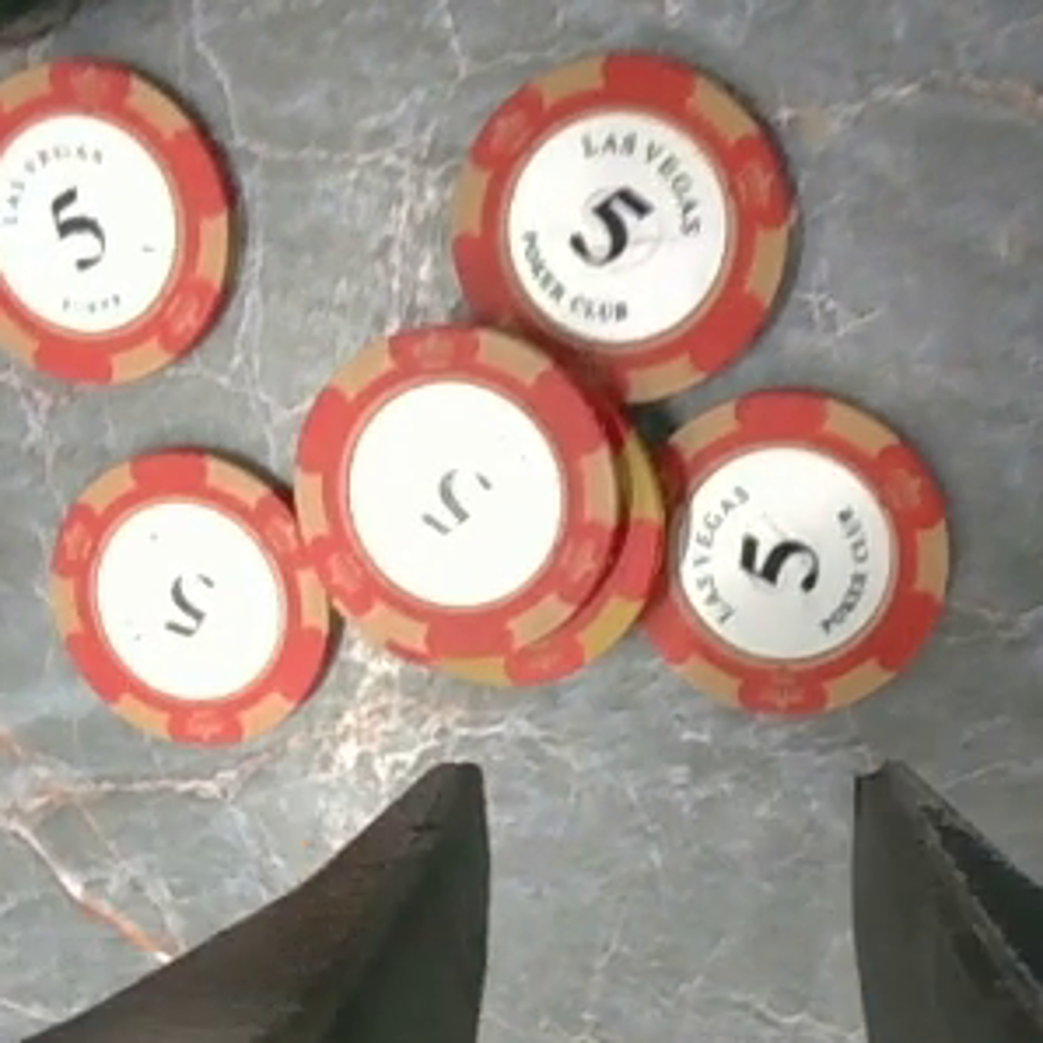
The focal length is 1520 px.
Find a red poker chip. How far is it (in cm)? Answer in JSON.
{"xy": [194, 614], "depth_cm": 20.0}
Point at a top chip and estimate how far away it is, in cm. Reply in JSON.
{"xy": [624, 197], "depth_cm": 17.6}
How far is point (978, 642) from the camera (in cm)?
18.5
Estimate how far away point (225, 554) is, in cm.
19.7
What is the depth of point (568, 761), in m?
0.199
